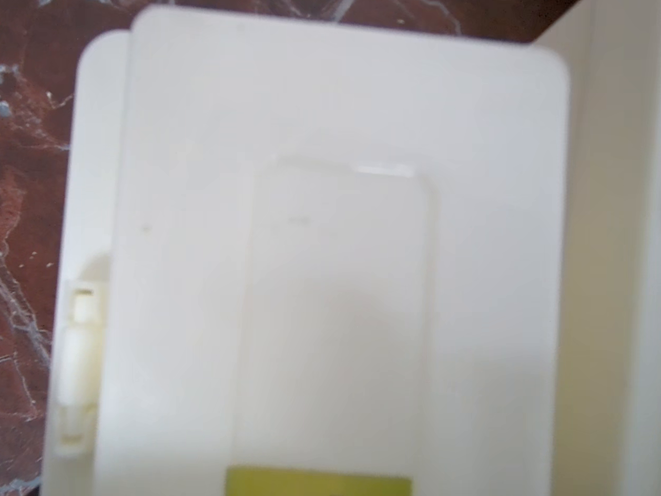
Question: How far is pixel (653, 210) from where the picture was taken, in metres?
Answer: 0.092 metres.

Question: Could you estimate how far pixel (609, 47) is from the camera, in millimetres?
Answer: 111 millimetres.

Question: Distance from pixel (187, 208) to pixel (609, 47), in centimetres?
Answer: 11.6 centimetres.

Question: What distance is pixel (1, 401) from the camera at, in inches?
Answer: 4.4 inches.

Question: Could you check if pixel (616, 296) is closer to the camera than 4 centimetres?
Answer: No.

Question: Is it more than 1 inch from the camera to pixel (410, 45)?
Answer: Yes.

